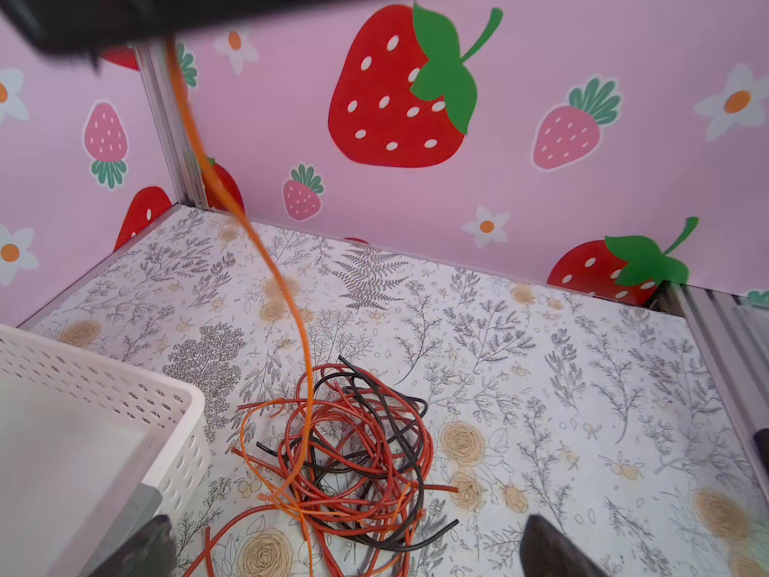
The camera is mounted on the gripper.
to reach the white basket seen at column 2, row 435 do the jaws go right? No.
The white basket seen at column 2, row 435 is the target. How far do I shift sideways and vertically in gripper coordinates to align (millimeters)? left 292, down 133
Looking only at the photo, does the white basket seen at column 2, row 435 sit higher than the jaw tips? Yes.
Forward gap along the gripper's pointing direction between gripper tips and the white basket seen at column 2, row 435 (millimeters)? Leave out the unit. 182
